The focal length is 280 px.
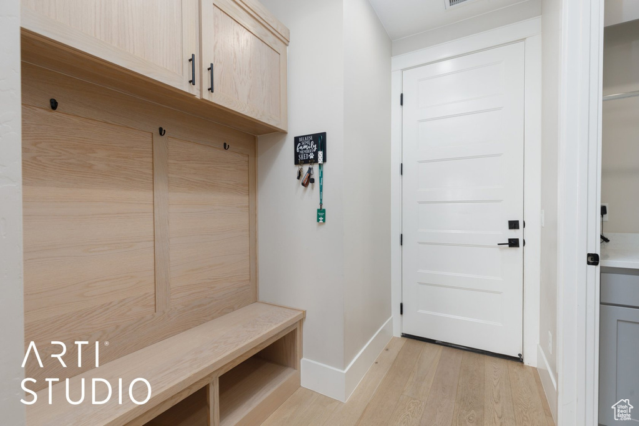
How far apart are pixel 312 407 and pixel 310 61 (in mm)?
2124

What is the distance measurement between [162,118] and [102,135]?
301 millimetres

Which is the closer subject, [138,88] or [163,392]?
[163,392]

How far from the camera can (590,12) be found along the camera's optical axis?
1.26 metres

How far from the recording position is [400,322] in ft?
8.49

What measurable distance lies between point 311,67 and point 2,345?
183 cm

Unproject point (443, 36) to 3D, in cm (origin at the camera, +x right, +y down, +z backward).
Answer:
(104, -148, -238)

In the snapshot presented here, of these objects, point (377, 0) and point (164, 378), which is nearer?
point (164, 378)

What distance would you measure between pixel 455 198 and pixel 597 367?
1.35 m

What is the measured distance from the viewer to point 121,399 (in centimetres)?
102

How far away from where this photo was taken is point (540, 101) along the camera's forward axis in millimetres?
2059

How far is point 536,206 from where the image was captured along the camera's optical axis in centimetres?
208

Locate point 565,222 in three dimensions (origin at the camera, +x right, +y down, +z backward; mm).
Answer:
(1156, 47, -1338)

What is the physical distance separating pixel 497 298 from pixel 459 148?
123 centimetres

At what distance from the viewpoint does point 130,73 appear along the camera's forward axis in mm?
1102

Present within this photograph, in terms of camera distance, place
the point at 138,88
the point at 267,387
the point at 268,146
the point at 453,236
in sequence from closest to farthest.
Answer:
the point at 138,88, the point at 267,387, the point at 268,146, the point at 453,236

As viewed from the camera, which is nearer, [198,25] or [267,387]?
[198,25]

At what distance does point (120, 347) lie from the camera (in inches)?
51.1

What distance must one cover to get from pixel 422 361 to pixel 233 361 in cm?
150

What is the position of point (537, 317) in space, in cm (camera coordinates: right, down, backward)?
(160, 77, -209)

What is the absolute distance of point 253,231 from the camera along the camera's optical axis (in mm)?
2018

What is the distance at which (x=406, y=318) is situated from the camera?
2.57m

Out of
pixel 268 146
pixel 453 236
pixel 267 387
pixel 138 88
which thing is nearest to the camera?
pixel 138 88
